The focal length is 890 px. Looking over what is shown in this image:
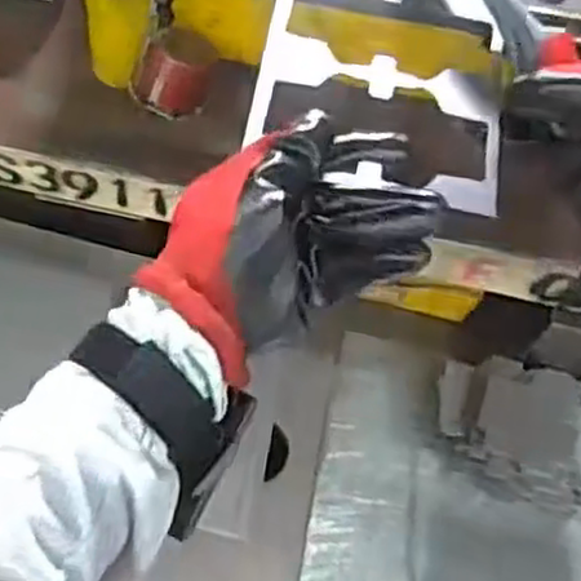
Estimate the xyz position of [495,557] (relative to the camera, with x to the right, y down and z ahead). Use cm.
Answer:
(12.0, 15.9, 59.4)

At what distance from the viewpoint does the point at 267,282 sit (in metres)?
0.386

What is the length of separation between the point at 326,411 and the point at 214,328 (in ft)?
0.884

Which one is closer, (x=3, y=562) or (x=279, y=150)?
(x=3, y=562)

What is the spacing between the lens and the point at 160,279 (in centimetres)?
36.7

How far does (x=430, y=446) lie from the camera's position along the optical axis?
0.615m

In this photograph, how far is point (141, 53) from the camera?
516mm

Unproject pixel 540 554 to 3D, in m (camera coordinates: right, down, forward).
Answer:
(0.145, 0.155, 0.590)

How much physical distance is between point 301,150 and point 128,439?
0.499 feet

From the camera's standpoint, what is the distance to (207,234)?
0.375 meters

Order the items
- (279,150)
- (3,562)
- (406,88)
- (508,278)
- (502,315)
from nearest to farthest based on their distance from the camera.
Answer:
(3,562)
(279,150)
(406,88)
(508,278)
(502,315)

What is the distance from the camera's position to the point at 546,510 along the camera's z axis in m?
0.593

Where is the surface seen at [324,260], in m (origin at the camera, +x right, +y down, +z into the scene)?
(0.015, -0.015, 0.418)

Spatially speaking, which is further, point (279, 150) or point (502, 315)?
point (502, 315)

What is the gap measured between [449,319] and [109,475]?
35.2 centimetres

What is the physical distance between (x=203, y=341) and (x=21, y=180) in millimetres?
257

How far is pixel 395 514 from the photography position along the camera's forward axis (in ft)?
1.961

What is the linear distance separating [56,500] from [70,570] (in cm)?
2.5

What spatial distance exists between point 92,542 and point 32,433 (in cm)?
4.6

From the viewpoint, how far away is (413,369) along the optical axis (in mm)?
630

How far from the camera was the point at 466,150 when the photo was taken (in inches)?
17.58

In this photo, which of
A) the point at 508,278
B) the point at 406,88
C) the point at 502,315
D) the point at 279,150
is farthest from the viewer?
the point at 502,315
